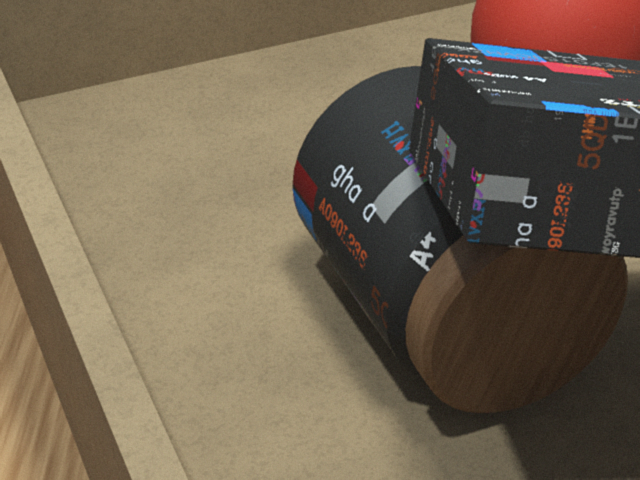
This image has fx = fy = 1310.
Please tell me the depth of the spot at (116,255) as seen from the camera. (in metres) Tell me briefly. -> About 0.486 m.
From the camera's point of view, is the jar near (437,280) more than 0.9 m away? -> nope
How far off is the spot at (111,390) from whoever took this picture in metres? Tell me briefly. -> Close to 0.324 m.
